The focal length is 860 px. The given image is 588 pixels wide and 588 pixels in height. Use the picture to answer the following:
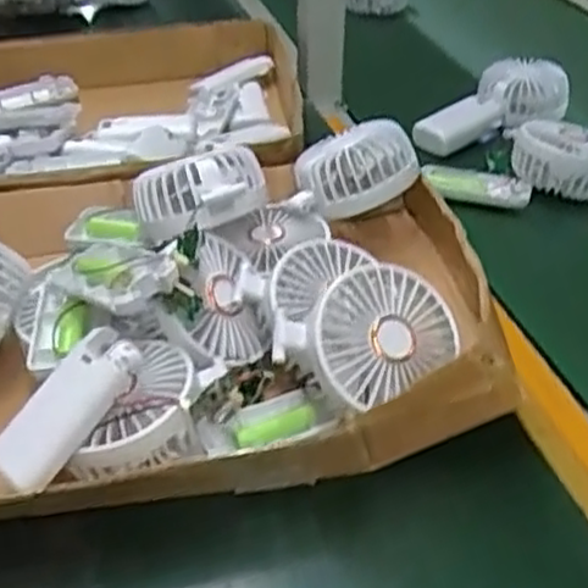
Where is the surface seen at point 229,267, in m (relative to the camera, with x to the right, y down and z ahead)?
(-0.041, -0.016, 0.545)

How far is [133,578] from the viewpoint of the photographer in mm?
430

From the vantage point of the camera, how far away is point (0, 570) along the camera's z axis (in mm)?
433

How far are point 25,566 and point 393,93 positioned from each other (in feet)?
2.72

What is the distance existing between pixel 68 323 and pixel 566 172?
0.45 meters

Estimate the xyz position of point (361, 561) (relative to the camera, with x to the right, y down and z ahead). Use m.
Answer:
(0.035, 0.138, 0.441)

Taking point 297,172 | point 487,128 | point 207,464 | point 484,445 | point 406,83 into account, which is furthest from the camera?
point 406,83

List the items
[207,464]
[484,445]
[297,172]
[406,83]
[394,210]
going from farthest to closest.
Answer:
[406,83], [394,210], [297,172], [484,445], [207,464]

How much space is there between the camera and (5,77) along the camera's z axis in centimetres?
93.8

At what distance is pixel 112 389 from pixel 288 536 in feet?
0.40

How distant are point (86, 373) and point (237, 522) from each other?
11.2 cm

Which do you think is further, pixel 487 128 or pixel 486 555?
pixel 487 128

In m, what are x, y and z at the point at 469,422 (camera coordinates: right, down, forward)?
(0.096, 0.071, 0.473)

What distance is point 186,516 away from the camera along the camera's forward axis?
1.498ft

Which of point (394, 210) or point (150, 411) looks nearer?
point (150, 411)

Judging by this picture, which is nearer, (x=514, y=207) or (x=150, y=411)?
(x=150, y=411)

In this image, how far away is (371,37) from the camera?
3.851 ft

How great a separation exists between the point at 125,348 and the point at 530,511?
0.749 feet

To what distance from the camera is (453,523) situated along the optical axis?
45.5 centimetres

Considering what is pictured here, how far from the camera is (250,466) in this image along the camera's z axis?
0.43 meters

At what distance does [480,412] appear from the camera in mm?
467

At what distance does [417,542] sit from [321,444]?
74mm

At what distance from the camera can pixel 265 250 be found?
59.9 centimetres
